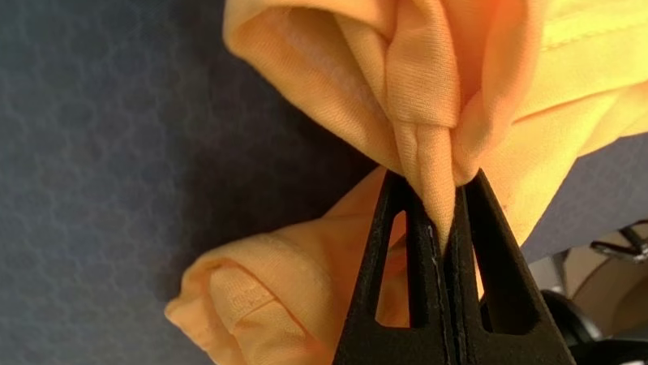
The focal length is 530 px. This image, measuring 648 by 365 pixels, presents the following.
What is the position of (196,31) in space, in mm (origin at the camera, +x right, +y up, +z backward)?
(-27, 33, -118)

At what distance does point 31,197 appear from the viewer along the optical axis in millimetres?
119

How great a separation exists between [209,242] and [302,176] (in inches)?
1.18

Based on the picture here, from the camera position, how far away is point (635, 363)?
381mm

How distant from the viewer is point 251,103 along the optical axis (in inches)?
5.13

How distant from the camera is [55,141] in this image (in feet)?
0.379

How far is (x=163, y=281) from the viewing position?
14.4cm

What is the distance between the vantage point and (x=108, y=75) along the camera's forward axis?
11.3 centimetres

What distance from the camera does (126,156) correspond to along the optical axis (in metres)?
0.123

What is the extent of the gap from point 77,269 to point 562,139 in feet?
0.431

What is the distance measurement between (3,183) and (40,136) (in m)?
0.013

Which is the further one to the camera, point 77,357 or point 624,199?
point 624,199

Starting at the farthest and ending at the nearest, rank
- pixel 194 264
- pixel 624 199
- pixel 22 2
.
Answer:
pixel 624 199 → pixel 194 264 → pixel 22 2

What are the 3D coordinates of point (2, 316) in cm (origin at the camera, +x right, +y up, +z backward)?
(-7.4, -3.1, -13.1)

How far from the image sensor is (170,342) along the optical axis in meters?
0.160
